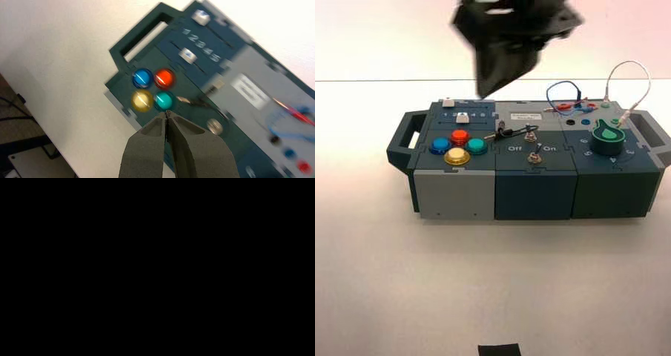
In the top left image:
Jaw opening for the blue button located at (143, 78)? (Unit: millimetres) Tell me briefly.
The breadth of the blue button located at (143, 78) is about 30 mm.
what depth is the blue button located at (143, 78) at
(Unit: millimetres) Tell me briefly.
Along the camera's viewing axis, the blue button located at (143, 78) is 231 mm out.
